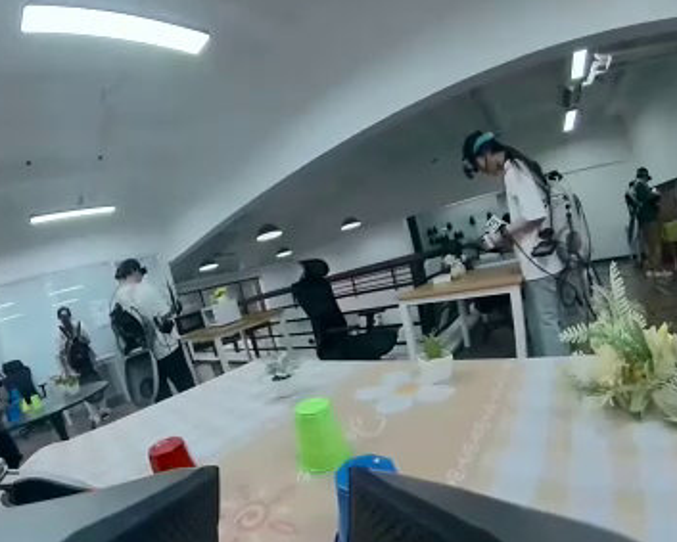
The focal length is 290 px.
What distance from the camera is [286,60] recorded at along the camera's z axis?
287.7cm

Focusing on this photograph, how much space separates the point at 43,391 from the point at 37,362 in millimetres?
467

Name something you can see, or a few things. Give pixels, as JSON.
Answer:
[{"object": "blue cup", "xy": [342, 491]}]

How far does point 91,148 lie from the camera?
3.12 meters

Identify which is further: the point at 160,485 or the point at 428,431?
the point at 428,431

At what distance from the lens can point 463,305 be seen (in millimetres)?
2809

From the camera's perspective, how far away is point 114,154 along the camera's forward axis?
11.405 feet

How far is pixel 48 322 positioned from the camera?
3.10 meters

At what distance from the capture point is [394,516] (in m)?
0.07

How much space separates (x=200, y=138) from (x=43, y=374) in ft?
14.45

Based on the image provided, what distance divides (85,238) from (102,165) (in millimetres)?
1262

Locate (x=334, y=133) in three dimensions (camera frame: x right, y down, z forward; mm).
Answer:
(-8, -1313, 2732)

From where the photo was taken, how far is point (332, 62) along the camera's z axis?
2612mm

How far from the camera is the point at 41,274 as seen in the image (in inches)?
124.54

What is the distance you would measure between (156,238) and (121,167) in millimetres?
1437

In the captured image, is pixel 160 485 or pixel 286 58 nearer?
pixel 160 485

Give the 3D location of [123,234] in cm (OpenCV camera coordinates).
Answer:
(-370.6, -79.3, 429.0)

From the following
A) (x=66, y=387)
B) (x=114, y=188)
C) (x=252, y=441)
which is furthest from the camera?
(x=114, y=188)
